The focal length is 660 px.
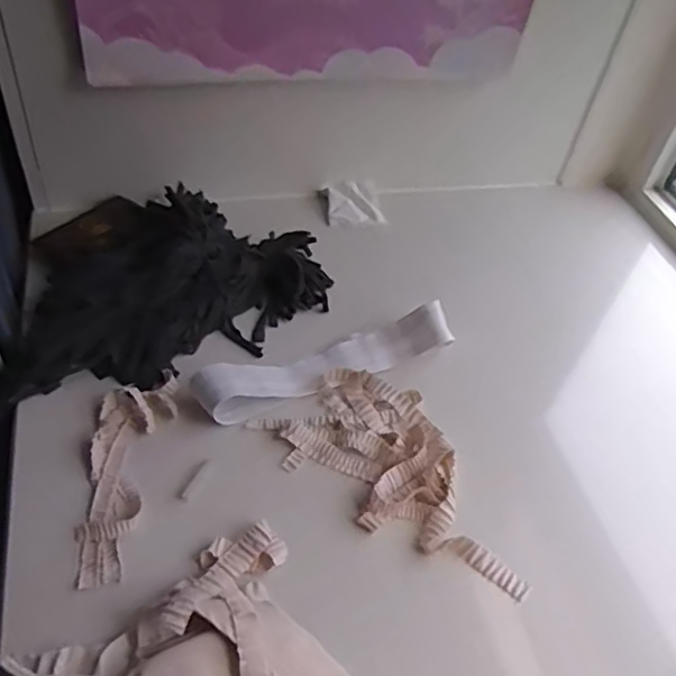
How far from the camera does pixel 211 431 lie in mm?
655

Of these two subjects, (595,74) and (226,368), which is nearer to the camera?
(226,368)

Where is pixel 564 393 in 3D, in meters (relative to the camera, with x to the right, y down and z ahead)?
(0.474, 0.119, 1.393)

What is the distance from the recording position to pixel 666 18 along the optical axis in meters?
0.901

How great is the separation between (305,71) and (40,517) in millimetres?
565

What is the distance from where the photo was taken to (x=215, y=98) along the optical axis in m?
0.793

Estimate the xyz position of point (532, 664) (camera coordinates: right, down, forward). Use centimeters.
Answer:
(42.2, 71.0, 141.5)

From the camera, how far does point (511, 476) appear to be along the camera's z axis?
1.466 meters

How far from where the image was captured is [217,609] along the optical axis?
49.4cm

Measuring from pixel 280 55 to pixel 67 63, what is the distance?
233 mm

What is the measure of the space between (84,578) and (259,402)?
0.231m

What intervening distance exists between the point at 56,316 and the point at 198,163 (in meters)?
0.280

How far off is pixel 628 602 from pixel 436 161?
99.3cm

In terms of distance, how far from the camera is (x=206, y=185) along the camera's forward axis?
869mm

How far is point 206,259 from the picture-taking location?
0.740 metres

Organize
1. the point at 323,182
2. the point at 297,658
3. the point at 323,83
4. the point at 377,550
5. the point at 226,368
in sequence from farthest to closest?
the point at 323,182
the point at 323,83
the point at 226,368
the point at 377,550
the point at 297,658

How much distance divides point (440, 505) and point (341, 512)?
92 mm

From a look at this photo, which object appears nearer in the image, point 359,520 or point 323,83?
point 359,520

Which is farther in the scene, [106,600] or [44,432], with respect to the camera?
[44,432]

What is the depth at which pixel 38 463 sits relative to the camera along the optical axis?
1.990 feet

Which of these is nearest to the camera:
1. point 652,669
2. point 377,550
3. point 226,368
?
point 377,550

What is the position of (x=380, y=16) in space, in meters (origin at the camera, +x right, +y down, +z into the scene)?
(0.047, -0.367, 0.774)

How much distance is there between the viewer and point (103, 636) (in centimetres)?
50.5
